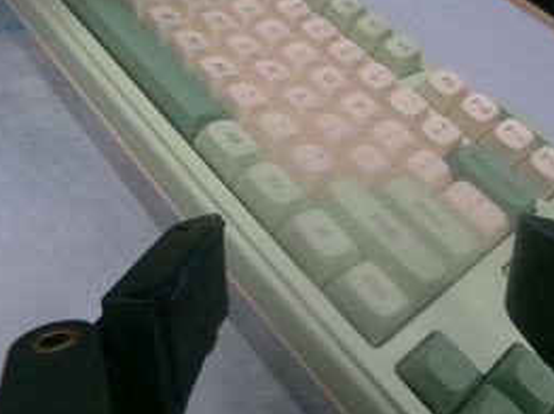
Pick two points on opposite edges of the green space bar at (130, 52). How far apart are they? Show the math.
True size ≈ 1.7 cm
Edge pixels: (118, 64), (151, 34)
Size in the image = √((151 − 118)² + (64 − 34)²) = 45 px
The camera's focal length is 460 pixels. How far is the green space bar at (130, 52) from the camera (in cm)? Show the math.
Depth = focal length × true size ÷ size in the image = 460 × 1.7 ÷ 45 = 17.4 cm
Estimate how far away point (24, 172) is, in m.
0.159
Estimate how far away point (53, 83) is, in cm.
19.0
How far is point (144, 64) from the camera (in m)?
0.169
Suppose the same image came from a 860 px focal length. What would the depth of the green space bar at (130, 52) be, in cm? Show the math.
Depth = focal length × true size ÷ size in the image = 860 × 1.7 ÷ 45 = 32.5 cm
